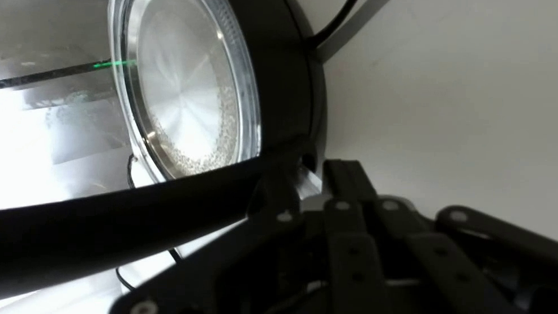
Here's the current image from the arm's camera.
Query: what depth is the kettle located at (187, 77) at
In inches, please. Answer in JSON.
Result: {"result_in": 8.7}
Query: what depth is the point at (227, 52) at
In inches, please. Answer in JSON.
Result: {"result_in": 7.1}
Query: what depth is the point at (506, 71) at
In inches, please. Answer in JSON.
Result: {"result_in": 6.0}
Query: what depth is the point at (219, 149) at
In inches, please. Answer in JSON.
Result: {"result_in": 8.6}
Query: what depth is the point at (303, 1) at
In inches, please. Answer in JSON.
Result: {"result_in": 8.3}
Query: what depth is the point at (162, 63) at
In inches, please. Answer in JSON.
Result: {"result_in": 9.3}
